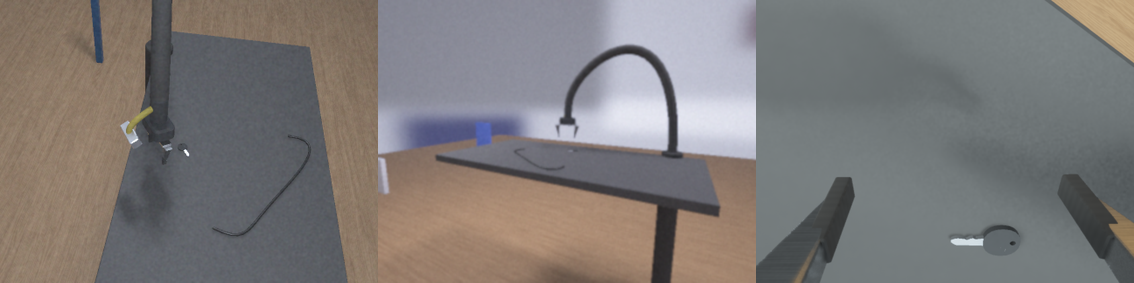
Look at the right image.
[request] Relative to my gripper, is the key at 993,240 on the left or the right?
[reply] Right for the key at 993,240.
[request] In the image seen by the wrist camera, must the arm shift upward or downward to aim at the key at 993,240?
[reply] The answer is down.
